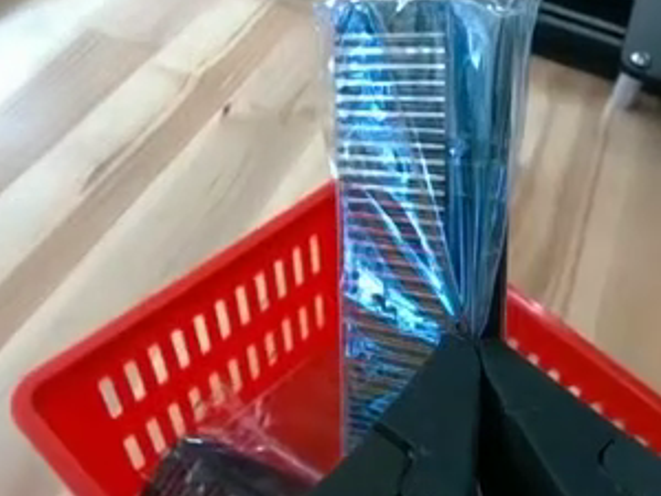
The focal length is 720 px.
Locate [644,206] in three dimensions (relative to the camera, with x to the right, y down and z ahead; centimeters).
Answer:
(12.8, -1.7, 27.9)

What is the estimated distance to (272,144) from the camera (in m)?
0.276

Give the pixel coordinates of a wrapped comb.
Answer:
(419, 166)

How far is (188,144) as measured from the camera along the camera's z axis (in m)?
0.272

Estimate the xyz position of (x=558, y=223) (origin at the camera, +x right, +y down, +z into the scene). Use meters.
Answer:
(0.088, -0.009, 0.268)

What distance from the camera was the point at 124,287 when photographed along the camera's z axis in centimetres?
22.9

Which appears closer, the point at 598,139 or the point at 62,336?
the point at 62,336

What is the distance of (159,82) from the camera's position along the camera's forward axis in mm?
293

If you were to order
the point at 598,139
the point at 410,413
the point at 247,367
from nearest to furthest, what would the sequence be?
1. the point at 410,413
2. the point at 247,367
3. the point at 598,139

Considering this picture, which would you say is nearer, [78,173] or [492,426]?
[492,426]

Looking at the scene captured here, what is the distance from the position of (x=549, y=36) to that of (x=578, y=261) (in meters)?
0.145

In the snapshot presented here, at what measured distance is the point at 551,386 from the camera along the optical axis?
0.271 ft

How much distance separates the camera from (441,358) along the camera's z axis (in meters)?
0.094

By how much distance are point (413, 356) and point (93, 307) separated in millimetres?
138

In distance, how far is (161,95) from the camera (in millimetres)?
289

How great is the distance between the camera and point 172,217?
249mm

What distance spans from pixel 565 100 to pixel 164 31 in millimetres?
181

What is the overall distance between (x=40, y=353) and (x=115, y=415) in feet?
0.154
